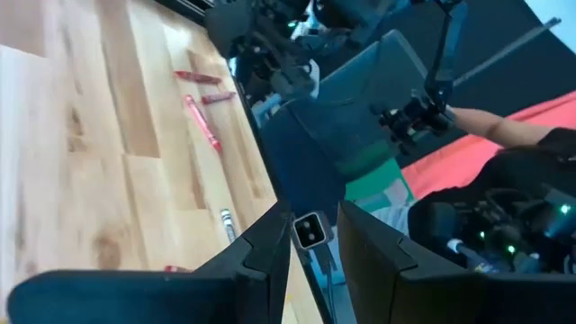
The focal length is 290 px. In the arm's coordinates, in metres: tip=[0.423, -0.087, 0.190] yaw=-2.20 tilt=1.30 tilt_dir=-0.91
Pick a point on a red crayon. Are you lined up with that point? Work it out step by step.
Red crayon: pixel (196, 113)
Going straight down, the gripper lands: below the image
Offset right in the image ≈ -0.008 m
Offset up in the image ≈ 0.284 m
Image right, in the arm's axes = (cos(yaw), sin(yaw)) = (cos(-2.20), sin(-2.20)) = (-0.589, -0.808)
Image up, in the arm's axes = (-sin(yaw), cos(yaw)) = (0.808, -0.589)
Move = offset right × image right + offset up × image up = -0.008 × (-0.589, -0.808) + 0.284 × (0.808, -0.589) = (0.234, -0.161) m
New position = tip + move = (0.423, -0.087) + (0.234, -0.161) = (0.657, -0.248) m
Length of the move = √(0.234² + (-0.161)²) = 0.284 m
Lined up (within 0.02 m)? 0.284 ≥ 0.02, so no
